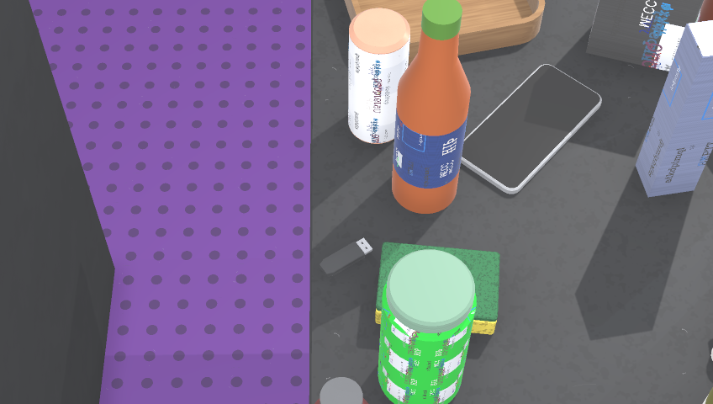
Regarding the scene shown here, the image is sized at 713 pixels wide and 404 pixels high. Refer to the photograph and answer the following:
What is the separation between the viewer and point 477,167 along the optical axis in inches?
41.24

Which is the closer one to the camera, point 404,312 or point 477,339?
point 404,312

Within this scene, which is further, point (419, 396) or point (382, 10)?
point (382, 10)

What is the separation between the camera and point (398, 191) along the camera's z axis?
40.15 inches

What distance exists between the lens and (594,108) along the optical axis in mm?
1088

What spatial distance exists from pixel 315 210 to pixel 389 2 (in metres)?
0.27

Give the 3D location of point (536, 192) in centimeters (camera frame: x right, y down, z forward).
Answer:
(16.5, -0.9, 104.2)

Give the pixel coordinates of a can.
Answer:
(376, 72)

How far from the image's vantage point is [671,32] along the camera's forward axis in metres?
1.08

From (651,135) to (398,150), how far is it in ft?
0.75

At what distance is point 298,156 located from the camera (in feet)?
6.74

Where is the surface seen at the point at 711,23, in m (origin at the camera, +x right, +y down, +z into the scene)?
(0.282, -0.141, 0.901)

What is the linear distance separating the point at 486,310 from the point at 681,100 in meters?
0.23

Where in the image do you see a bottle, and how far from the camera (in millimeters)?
(431, 114), 912 millimeters

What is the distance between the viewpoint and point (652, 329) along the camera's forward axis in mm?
964

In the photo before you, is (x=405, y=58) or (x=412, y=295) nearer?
(x=412, y=295)

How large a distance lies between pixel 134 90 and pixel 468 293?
1443 mm

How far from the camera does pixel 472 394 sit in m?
0.93

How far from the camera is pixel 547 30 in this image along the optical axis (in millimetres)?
1155
